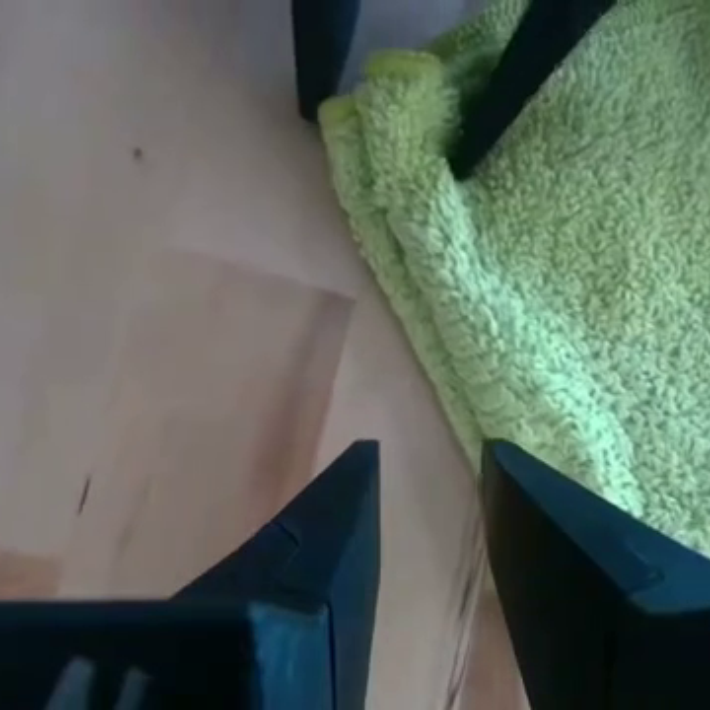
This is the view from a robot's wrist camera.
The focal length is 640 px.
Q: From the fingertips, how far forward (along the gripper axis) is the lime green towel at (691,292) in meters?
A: Close to 0.049 m.
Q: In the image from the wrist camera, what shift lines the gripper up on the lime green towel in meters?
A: Move 0.063 m right and 0.018 m up to align with the lime green towel.
